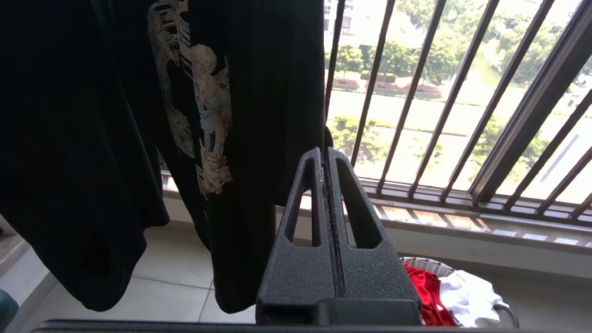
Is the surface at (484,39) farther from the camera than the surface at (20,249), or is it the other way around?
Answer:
The surface at (20,249) lies farther out.
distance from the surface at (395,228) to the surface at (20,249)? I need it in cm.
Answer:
They're about 132.5 cm apart.
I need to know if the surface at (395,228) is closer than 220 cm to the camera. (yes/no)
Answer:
Yes.
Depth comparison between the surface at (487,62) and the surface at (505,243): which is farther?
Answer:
The surface at (505,243) is the farther one.
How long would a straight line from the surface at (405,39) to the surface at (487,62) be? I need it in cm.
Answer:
Close to 25.1 cm.
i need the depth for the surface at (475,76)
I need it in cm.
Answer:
Looks like 89.9 cm.
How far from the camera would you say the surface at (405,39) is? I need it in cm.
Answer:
It's roughly 84.6 cm from the lens.
